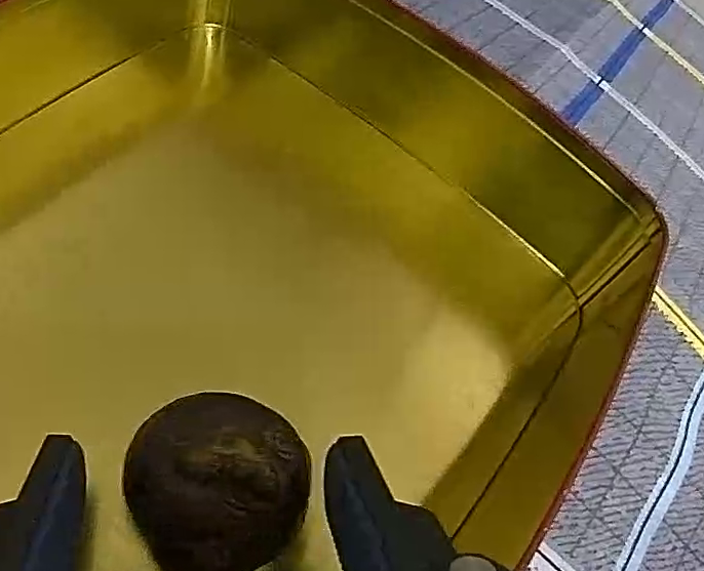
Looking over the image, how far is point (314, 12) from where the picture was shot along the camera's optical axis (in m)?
0.195

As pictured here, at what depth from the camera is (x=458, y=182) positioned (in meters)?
0.209

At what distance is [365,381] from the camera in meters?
0.168

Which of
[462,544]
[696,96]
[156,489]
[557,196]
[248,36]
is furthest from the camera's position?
[696,96]

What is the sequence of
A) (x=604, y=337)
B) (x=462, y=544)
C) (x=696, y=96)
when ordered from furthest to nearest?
(x=696, y=96), (x=604, y=337), (x=462, y=544)

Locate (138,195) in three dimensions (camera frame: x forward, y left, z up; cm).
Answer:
(17.6, 6.2, 2.7)

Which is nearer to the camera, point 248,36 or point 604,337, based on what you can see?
point 604,337

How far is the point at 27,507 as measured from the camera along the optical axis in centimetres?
8.2

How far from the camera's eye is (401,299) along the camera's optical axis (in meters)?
0.184

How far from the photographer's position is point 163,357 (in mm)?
154

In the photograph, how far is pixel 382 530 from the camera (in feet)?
0.287

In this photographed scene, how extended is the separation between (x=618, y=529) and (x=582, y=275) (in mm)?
80

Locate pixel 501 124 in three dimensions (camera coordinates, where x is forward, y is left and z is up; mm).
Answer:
(185, -47, 48)

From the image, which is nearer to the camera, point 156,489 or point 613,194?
point 156,489

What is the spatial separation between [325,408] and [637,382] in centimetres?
11.2

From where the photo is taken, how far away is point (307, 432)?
0.156 meters

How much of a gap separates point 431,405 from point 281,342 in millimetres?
44

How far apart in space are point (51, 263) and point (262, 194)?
0.066 metres

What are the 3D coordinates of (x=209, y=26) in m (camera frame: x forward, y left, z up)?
(0.216, 0.049, 0.097)

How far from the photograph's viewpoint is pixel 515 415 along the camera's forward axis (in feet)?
0.578

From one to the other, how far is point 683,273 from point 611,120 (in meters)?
0.083

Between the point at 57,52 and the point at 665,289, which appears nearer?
the point at 57,52

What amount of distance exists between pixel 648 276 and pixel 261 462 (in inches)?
4.30
